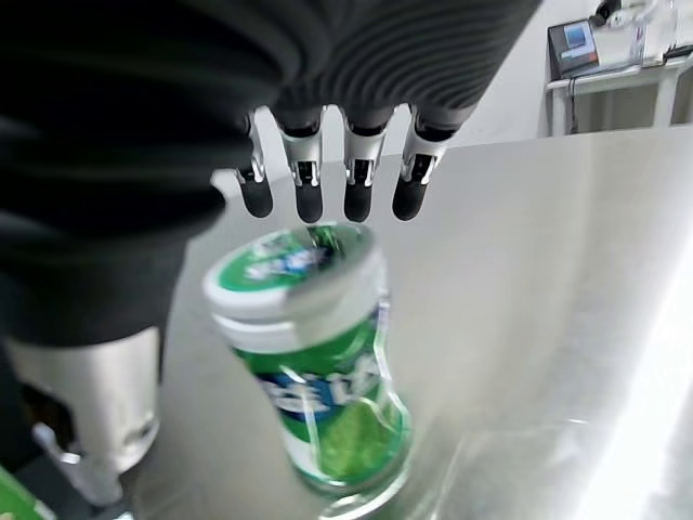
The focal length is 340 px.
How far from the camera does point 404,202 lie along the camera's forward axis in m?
0.157

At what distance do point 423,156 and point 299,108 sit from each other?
6.6 centimetres

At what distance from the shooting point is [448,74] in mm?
68

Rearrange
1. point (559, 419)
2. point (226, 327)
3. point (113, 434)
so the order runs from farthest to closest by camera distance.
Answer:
point (559, 419) → point (226, 327) → point (113, 434)

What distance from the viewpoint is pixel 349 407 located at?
12.1 cm

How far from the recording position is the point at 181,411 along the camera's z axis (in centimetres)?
22.5

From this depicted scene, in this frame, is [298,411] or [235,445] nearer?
[298,411]

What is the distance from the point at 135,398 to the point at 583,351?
210 mm

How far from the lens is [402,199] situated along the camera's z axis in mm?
157

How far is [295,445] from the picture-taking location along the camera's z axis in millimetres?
135

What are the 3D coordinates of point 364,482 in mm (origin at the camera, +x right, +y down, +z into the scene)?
(14, 85, 141)

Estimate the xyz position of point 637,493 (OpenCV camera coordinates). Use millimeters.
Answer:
(117, 83, 128)

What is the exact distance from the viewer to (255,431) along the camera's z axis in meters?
0.197

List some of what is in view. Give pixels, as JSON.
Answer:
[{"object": "green gum bottle", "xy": [319, 362]}]

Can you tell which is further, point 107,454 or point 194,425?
point 194,425

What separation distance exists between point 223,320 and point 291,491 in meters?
0.108

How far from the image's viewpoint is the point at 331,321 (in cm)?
10.0

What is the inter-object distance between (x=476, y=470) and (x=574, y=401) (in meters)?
0.060
